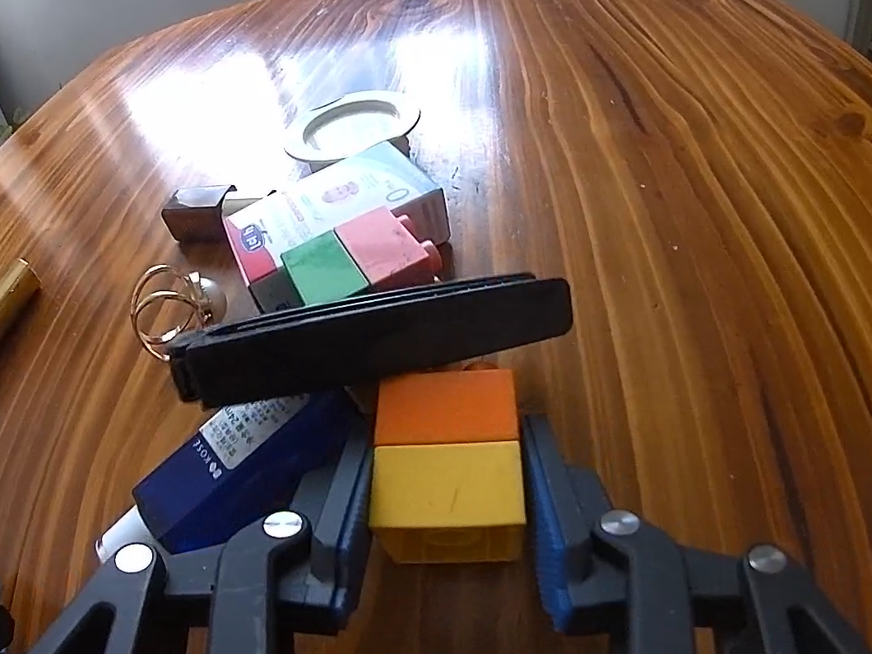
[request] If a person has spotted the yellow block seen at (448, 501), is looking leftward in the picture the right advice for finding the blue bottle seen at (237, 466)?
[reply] Yes
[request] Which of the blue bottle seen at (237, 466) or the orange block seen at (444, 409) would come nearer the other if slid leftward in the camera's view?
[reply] The orange block
